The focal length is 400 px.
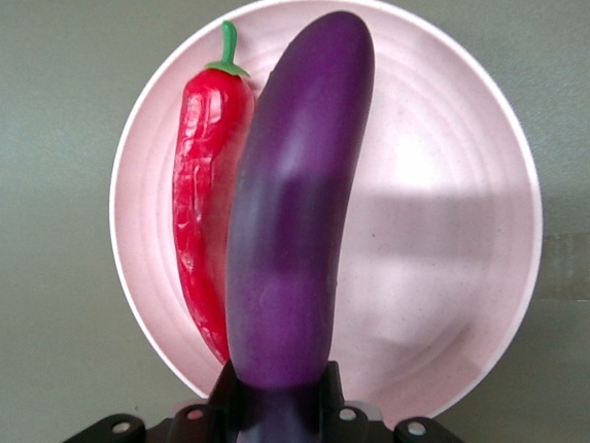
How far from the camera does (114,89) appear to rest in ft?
0.75

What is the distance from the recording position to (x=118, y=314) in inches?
9.65

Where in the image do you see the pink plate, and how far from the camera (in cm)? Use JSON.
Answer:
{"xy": [457, 238], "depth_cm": 17.1}

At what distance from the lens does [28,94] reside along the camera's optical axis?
0.818 ft

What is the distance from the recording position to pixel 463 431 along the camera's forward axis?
0.19m

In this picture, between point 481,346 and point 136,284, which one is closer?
point 481,346

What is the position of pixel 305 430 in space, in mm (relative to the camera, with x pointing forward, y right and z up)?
(135, 4, -72)

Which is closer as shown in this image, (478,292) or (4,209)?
(478,292)

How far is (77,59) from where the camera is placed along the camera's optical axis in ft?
0.77

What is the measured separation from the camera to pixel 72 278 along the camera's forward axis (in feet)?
0.83

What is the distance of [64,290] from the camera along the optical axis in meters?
0.26

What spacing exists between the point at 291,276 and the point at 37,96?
0.726 ft

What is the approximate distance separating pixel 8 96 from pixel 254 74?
6.78 inches

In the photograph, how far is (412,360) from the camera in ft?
0.59

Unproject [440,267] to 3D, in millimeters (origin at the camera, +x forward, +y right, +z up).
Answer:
(175, 65, -20)

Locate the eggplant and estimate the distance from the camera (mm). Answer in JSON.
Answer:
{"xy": [292, 228], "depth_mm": 117}

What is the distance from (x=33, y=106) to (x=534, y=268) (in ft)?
0.94

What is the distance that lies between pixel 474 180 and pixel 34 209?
259mm

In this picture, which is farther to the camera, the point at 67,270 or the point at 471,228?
the point at 67,270
